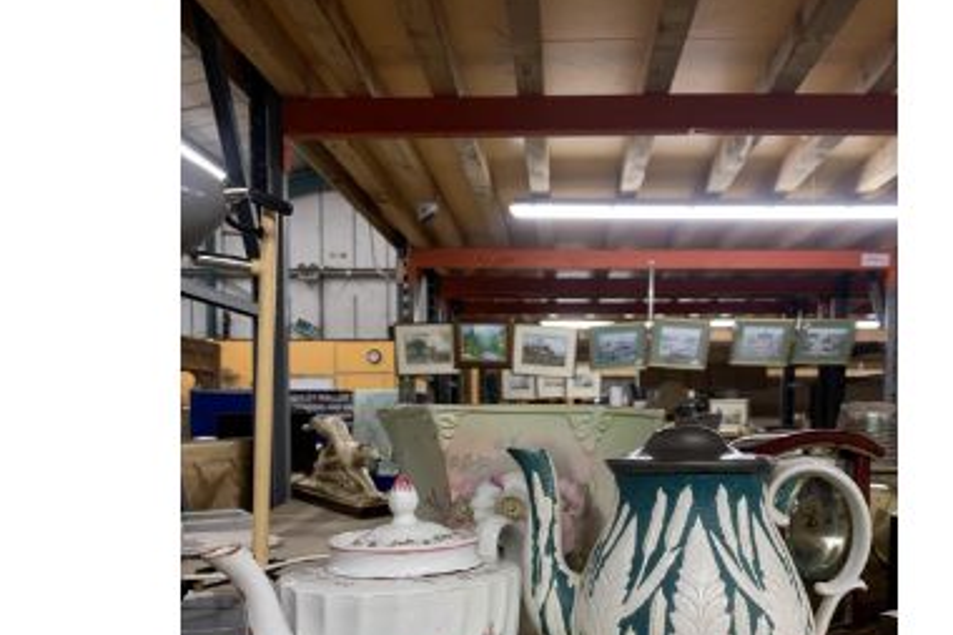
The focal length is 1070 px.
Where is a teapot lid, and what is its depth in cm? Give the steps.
Position in the image: (688, 455)
Opposite edges: (608, 463), (766, 458)
Size in the image = sqrt((766 - 608)^2 + (463 - 458)^2) = 158 px
Real size: about 10.8 cm
Depth = focal length * real size / size in the image = 1070 * 10.8 / 158 = 73.1 cm
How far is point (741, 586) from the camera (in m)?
0.698
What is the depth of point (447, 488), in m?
0.924
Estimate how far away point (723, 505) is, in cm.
71.6
